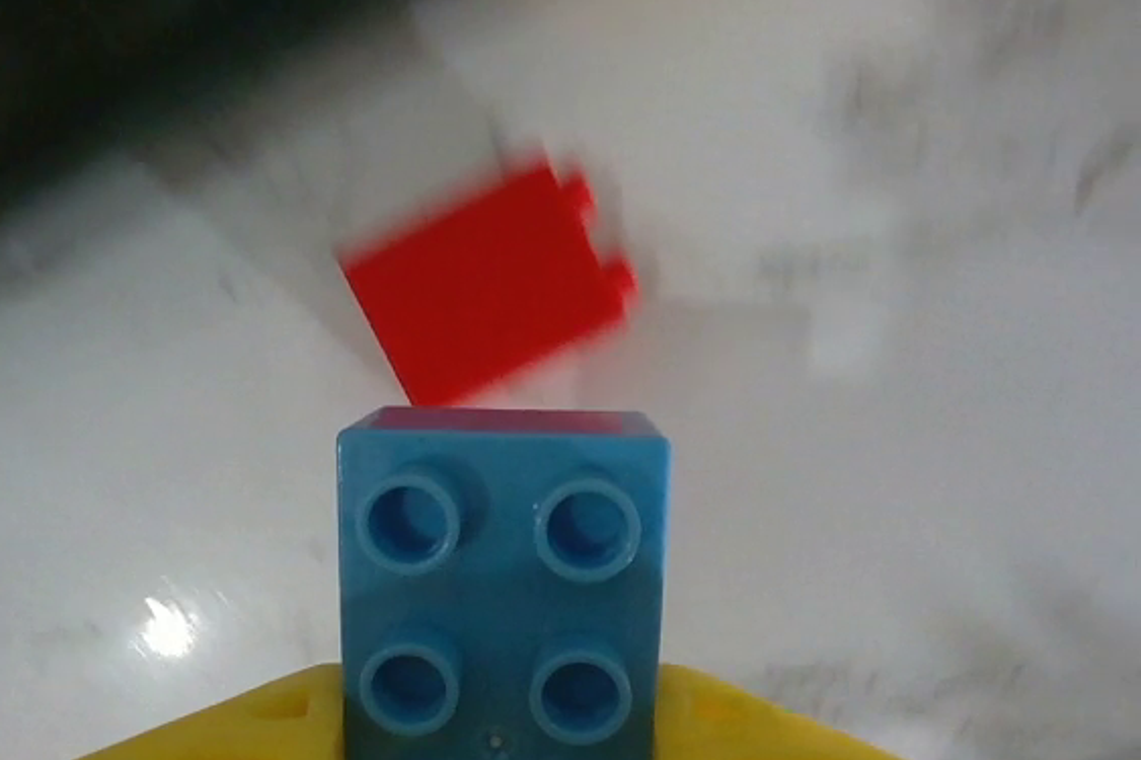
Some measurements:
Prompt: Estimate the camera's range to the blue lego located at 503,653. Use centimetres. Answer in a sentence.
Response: It's roughly 8.0 centimeters from the lens.

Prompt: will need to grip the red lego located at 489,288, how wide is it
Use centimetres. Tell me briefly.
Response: Close to 3.8 centimeters.

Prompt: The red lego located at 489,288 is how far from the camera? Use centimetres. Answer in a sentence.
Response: The depth is 12.9 centimeters.

